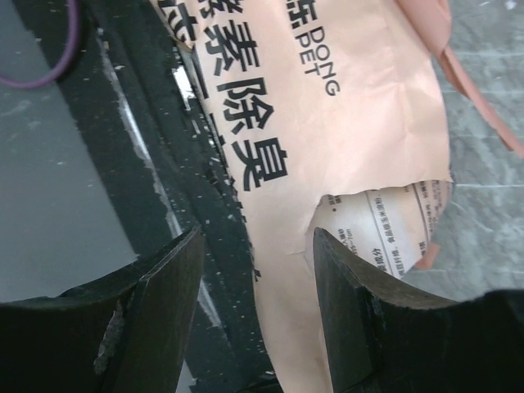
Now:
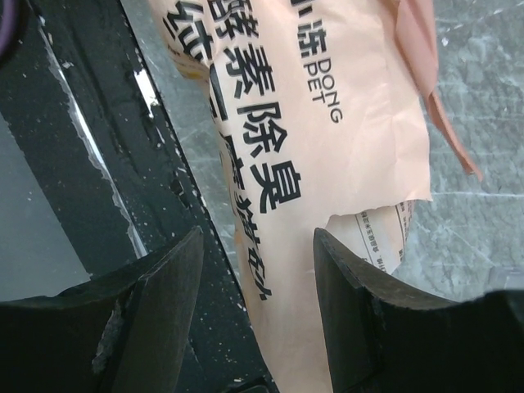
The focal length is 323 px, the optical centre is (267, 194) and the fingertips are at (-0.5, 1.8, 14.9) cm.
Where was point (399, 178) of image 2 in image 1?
[409, 155]
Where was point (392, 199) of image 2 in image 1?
[401, 179]
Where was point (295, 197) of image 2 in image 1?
[282, 175]
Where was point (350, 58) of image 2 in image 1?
[344, 23]
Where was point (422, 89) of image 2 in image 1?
[433, 48]
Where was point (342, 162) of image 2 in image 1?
[339, 138]
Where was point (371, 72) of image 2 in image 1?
[370, 36]
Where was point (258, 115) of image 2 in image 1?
[239, 92]
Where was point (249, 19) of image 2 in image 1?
out of view
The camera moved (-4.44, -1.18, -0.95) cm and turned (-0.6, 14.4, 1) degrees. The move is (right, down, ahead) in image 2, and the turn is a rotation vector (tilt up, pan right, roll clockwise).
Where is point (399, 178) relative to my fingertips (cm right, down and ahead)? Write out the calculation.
Match in image 1: (409, 155)
Lens distortion: small
Without the rotation = (409, 155) rotated by (0.6, -14.4, -1) degrees = (320, 153)
Parallax in x = 320 − 399 = -79 px
Pixels from centre = 320 − 267 = 53 px
Depth = (focal length × move right − pixels from centre × move ahead) ÷ parallax = (323 × (-4.44) − 53 × (-0.95)) ÷ (-79) = (-1434.12 − (-50.35)) ÷ (-79) = -1383.77 ÷ (-79) = 17.5 cm
Right of the camera = (x − centre x) × depth ÷ focal length = (399 − 267) × 17.5 ÷ 323 = 7.2 cm
Down from the camera = (y − centre y) × depth ÷ focal length = (178 − 194) × 17.5 ÷ 323 = -0.9 cm
Offset = (right, down, depth) − fingertips = (7.2, -0.9, 17.5) − (-0.5, 1.8, 14.9) = (7.7, -2.7, 2.6) cm
Is that point where the fingertips would close? no
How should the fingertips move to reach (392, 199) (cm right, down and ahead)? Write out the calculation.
Match in image 1: (401, 179)
Lens distortion: small
Without the rotation = (401, 179) rotated by (0.6, -14.4, -1) degrees = (313, 175)
Parallax in x = 313 − 392 = -79 px
Pixels from centre = 313 − 267 = 46 px
Depth = (focal length × move right − pixels from centre × move ahead) ÷ parallax = (323 × (-4.44) − 46 × (-0.95)) ÷ (-79) = (-1434.12 − (-43.7)) ÷ (-79) = -1390.42 ÷ (-79) = 17.6 cm
Right of the camera = (x − centre x) × depth ÷ focal length = (392 − 267) × 17.6 ÷ 323 = 6.8 cm
Down from the camera = (y − centre y) × depth ÷ focal length = (199 − 194) × 17.6 ÷ 323 = 0.3 cm
Offset = (right, down, depth) − fingertips = (6.8, 0.3, 17.6) − (-0.5, 1.8, 14.9) = (7.3, -1.5, 2.7) cm
Is that point where the fingertips would close? no
